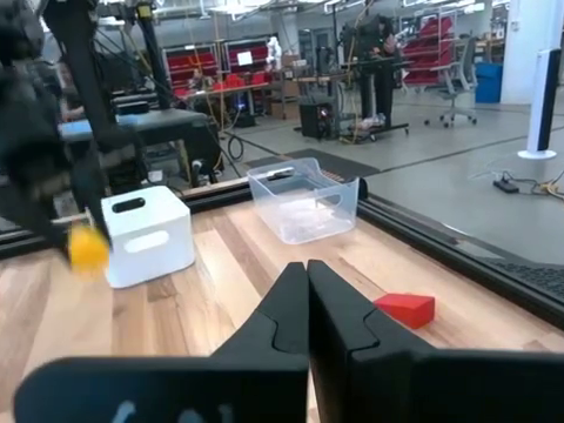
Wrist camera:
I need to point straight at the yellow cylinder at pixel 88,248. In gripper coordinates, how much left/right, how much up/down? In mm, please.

It's 157 mm to the left and 81 mm down.

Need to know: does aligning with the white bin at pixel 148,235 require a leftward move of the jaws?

Yes.

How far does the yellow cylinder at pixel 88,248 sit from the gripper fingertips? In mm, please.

The yellow cylinder at pixel 88,248 is 258 mm away.

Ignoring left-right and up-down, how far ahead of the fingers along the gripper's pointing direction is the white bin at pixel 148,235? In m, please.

Approximately 0.370 m.

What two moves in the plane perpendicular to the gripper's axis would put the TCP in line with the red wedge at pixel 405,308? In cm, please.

The alignment correction needed for the red wedge at pixel 405,308 in the gripper's own frame is 12.9 cm to the right and 16.4 cm down.

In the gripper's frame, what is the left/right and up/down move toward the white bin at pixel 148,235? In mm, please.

The sideways and vertical offset from the gripper's axis to the white bin at pixel 148,235 is 167 mm to the left and 149 mm down.

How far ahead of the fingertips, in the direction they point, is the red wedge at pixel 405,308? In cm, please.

About 22.5 cm along the axis.

